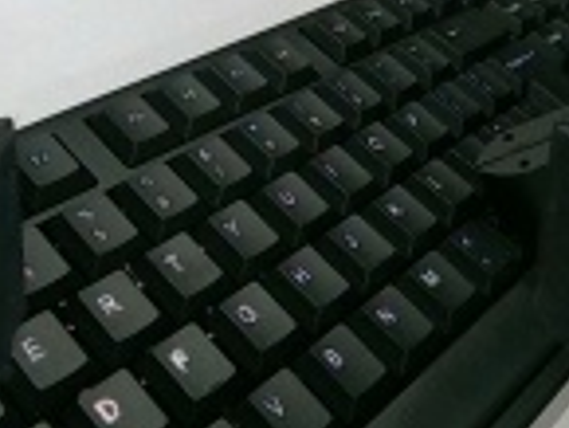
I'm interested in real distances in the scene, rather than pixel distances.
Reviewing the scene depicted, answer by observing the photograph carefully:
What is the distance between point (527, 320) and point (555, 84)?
0.106 meters

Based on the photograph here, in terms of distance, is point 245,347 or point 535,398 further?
point 535,398

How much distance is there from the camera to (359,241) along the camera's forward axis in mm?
212

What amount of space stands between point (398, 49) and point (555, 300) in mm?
179

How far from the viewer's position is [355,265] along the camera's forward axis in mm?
208

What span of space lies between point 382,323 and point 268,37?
104 millimetres

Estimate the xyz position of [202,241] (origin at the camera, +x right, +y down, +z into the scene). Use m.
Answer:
(-0.020, 0.006, 0.201)

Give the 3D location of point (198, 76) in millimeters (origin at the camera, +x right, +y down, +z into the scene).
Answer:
(-24, -39, 235)

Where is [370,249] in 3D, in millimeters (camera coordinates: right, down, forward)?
(20, 8, 212)

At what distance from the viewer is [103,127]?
211 millimetres

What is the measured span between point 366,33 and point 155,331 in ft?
0.452

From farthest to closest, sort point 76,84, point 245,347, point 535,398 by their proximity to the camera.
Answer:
point 76,84 > point 535,398 > point 245,347

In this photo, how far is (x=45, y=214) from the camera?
191mm

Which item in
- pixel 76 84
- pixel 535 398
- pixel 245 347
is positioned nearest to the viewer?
pixel 245 347

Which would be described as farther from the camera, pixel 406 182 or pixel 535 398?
pixel 406 182

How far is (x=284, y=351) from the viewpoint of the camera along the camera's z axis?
7.44 inches

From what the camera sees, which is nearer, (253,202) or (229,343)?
(229,343)

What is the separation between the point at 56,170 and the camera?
0.195m

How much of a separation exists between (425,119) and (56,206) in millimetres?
113

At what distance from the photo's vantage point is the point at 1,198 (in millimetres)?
94

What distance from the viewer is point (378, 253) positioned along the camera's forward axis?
0.212 m

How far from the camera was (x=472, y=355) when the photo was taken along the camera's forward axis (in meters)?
0.204

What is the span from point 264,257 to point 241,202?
0.015 meters
